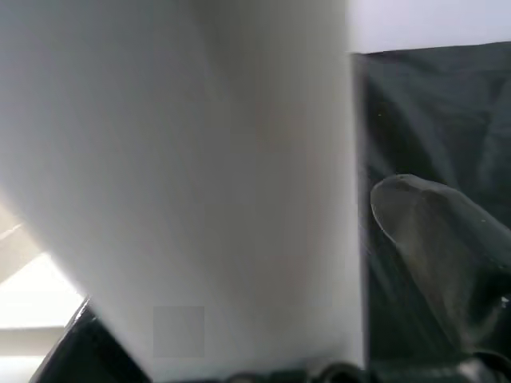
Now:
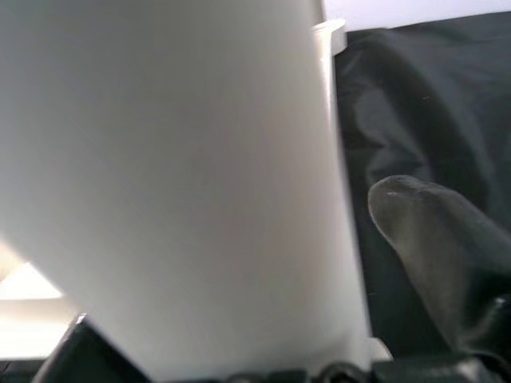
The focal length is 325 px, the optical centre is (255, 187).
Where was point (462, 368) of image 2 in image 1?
on the gripper
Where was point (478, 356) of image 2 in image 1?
on the gripper
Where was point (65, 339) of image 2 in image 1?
on the gripper
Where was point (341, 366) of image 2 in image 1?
on the gripper
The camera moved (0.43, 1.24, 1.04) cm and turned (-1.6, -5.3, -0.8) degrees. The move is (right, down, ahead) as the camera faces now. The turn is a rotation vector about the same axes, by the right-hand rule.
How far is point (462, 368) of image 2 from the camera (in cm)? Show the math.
Same point in image 1: it moves with the camera, so can't triangulate
Depth by eye ≈ 5.2 cm
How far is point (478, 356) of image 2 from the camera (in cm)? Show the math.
Same point in image 1: it moves with the camera, so can't triangulate
Depth by eye ≈ 6.5 cm
